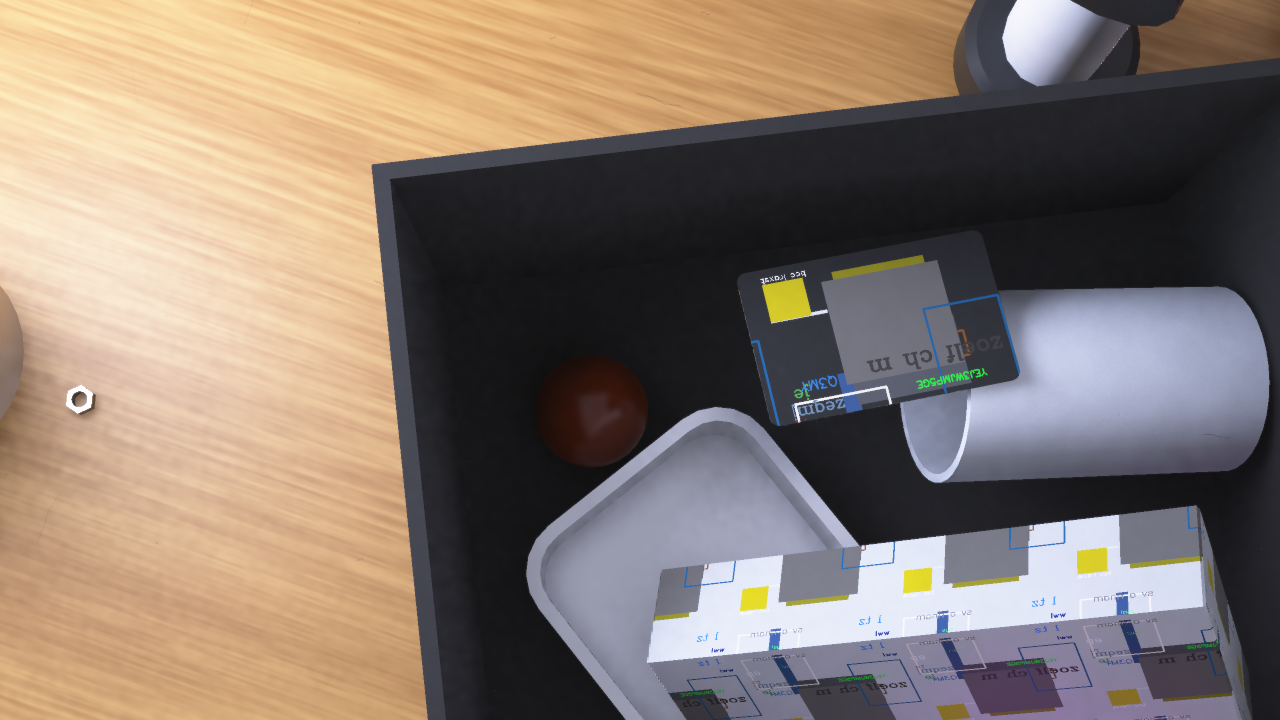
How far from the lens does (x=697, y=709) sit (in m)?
0.639

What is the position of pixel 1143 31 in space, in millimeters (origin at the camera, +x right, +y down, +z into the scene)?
(205, -133, 784)

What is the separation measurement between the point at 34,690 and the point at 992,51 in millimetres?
443

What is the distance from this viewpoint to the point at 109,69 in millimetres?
780

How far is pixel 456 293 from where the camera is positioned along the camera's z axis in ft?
2.501

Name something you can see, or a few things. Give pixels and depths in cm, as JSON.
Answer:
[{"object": "card", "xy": [877, 327], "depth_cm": 64.5}, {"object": "box", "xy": [962, 628], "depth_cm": 58.4}]

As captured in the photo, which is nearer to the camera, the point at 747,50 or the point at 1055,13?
the point at 1055,13

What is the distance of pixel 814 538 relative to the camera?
74.4 cm

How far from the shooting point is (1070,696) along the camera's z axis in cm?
60.2

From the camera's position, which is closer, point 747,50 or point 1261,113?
point 1261,113

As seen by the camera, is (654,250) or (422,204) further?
(654,250)

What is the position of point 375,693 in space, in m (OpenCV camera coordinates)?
(-0.101, 0.128, 0.739)

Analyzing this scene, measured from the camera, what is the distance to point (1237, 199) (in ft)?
2.247

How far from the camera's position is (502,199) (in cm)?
63.9

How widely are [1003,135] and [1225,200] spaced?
112 millimetres

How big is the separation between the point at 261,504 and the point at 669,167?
0.767ft

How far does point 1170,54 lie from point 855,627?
0.314m

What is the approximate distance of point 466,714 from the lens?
0.640 meters
